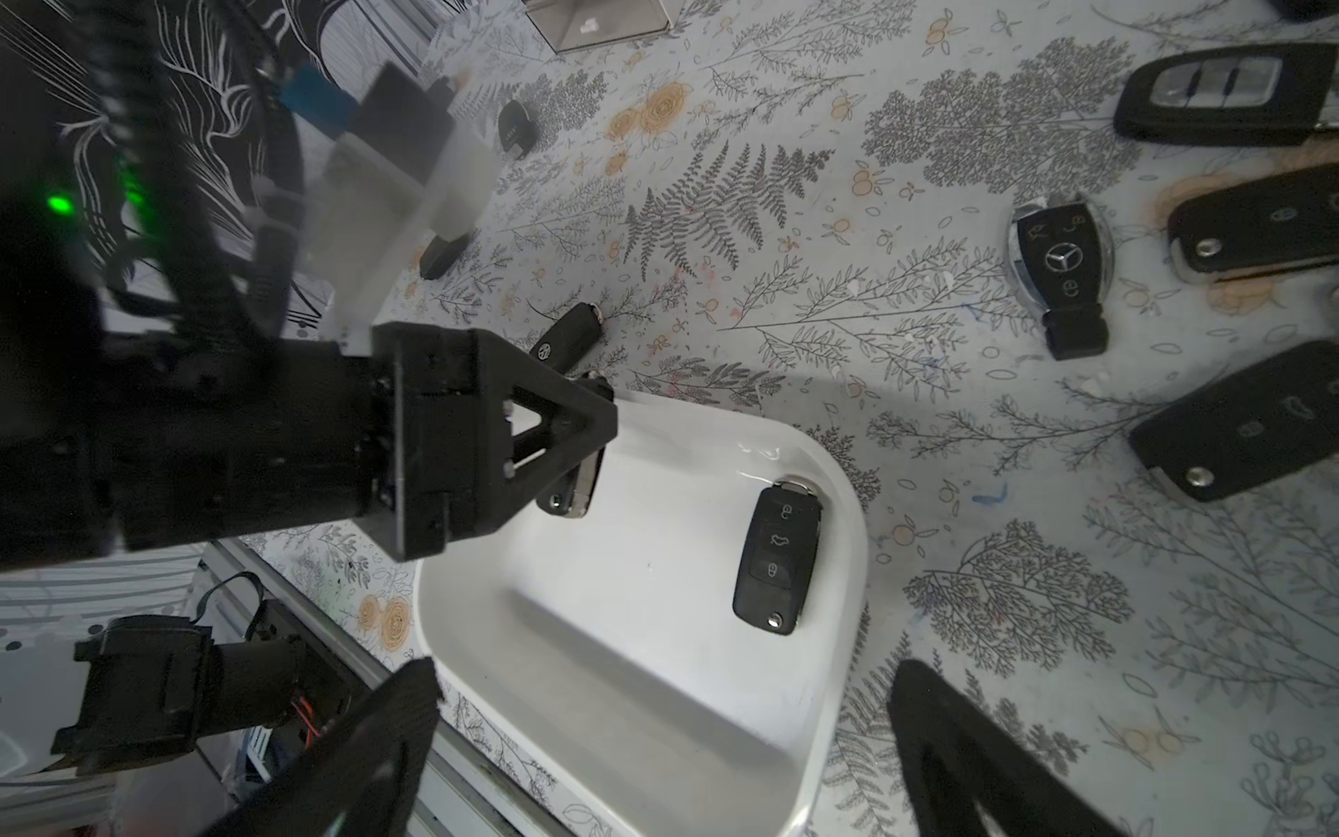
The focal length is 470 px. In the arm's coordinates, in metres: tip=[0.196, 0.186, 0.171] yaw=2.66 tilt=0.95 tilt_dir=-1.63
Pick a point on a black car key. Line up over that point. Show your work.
Black car key: pixel (769, 585)
Going straight down, the gripper lands at: (830, 647)
Error right in the image ≈ -0.021 m
Error up in the image ≈ 0.025 m
Image right, in the arm's axes = (cos(yaw), sin(yaw)) = (cos(2.66), sin(2.66)) = (-0.886, 0.463)
Image up, in the arm's axes = (-sin(yaw), cos(yaw)) = (-0.463, -0.886)
Move = error right × image right + error up × image up = -0.021 × (-0.886, 0.463) + 0.025 × (-0.463, -0.886) = (0.007, -0.032) m
Target = tip + move = (0.196, 0.186) + (0.007, -0.032) = (0.203, 0.154) m
Length of the move = √(0.007² + (-0.032)²) = 0.033 m
Lined up to begin with (within 0.02 m)? 0.033 ≥ 0.02, so no
